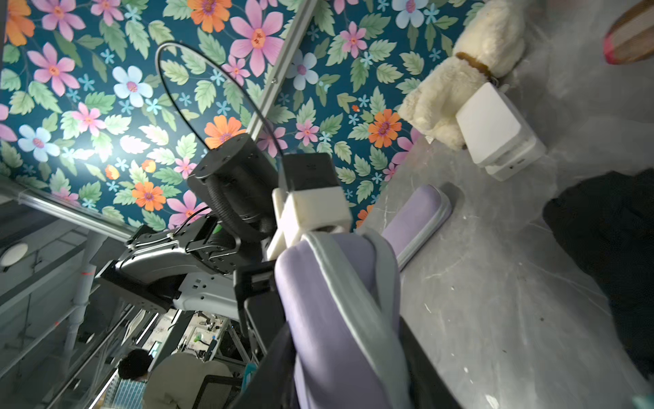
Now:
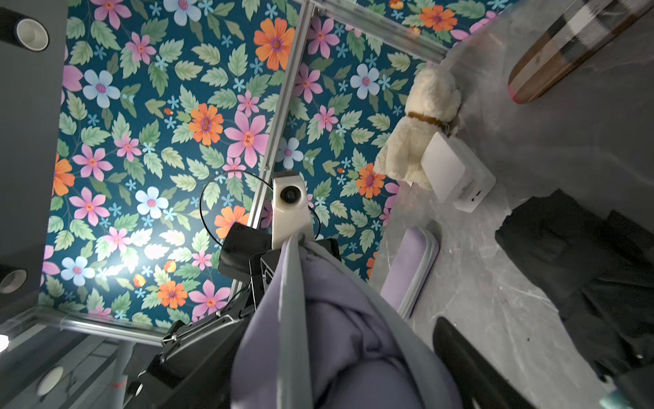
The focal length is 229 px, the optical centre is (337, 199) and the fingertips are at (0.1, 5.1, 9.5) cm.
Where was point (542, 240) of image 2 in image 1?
[619, 219]
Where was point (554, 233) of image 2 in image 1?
[637, 215]
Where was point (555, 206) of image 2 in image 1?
[640, 186]
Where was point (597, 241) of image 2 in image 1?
out of view
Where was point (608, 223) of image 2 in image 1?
out of view
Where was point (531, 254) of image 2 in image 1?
[594, 233]
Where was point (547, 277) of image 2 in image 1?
[610, 260]
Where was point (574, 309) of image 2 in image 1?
[641, 302]
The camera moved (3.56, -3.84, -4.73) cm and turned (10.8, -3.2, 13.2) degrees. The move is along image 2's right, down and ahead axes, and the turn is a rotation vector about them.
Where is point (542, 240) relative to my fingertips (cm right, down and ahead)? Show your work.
In image 1: (619, 219)
Lens distortion: small
Without the rotation = (619, 219) rotated by (-10.8, 3.2, -13.2) degrees = (658, 193)
Shift in x = 658 − 542 = 116 px
Pixels from centre = 658 − 337 = 321 px
Depth = (focal length × move right − pixels from centre × move ahead) / shift = (229 × 3.56 − 321 × (-4.73)) / 116 = (815.24 − (-1518.33)) / 116 = 2333.57 / 116 = 20.1 cm
Right of the camera ≈ 18.0 cm
Down from the camera ≈ 3.4 cm
Offset = (right, down, depth) − fingertips = (18.0, 3.4, 20.1) − (0.1, 5.1, 9.5) = (17.9, -1.7, 10.6) cm
If I closed now, would that point be between the fingertips? no
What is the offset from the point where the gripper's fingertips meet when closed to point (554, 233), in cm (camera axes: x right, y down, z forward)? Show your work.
In image 1: (637, 215)
Lens distortion: small
Without the rotation = (637, 215) rotated by (-10.8, 3.2, -13.2) degrees = (676, 185)
Shift in x = 676 − 554 = 122 px
Pixels from centre = 676 − 337 = 339 px
Depth = (focal length × move right − pixels from centre × move ahead) / shift = (229 × 3.56 − 339 × (-4.73)) / 122 = (815.24 − (-1603.47)) / 122 = 2418.71 / 122 = 19.8 cm
Right of the camera = (x − centre x) × depth / focal length = (554 − 337) × 19.8 / 229 = 18.8 cm
Down from the camera = (y − centre y) × depth / focal length = (233 − 199) × 19.8 / 229 = 2.9 cm
Offset = (right, down, depth) − fingertips = (18.8, 2.9, 19.8) − (0.1, 5.1, 9.5) = (18.7, -2.2, 10.3) cm
If I closed now, would that point be between the fingertips? no
